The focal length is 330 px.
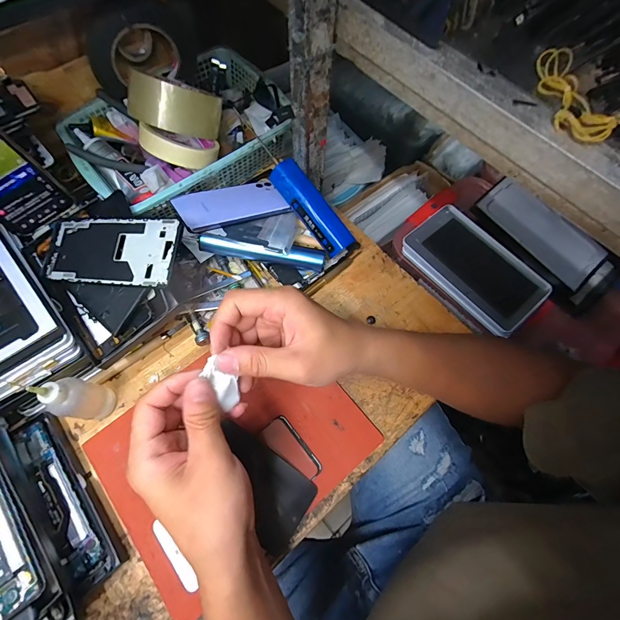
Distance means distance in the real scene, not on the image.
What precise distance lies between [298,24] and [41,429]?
18.05 inches

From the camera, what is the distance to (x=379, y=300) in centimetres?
42.1

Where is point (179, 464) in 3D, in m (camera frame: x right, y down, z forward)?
(-0.089, 0.105, 0.223)

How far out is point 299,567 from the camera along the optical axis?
47.9 centimetres

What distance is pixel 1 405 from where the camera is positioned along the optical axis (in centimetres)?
33.9

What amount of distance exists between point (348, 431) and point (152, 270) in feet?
0.870

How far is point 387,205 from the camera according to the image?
0.577 meters

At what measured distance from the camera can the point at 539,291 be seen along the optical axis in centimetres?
42.5

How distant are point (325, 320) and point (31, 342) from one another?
0.933 feet

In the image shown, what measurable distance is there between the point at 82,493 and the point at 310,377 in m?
0.276

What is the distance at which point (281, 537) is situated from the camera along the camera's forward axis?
0.319 meters

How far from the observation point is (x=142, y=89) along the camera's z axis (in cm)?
37.8

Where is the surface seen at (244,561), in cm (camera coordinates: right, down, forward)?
(-4.4, 17.0, 22.3)

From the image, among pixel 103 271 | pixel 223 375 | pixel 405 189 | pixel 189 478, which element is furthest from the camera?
pixel 405 189

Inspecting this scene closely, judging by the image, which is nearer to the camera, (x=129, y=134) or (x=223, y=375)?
(x=223, y=375)

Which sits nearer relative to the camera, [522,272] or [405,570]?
[405,570]

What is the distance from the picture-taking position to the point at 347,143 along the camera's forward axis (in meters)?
0.637

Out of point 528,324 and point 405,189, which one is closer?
point 528,324

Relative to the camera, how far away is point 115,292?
339 millimetres

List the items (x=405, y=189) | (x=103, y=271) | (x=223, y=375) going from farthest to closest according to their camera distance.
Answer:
(x=405, y=189) → (x=103, y=271) → (x=223, y=375)

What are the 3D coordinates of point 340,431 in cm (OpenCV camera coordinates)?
(3.3, 13.2, 35.9)

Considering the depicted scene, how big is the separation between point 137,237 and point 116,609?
1.156 ft

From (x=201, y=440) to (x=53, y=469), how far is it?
0.220 m
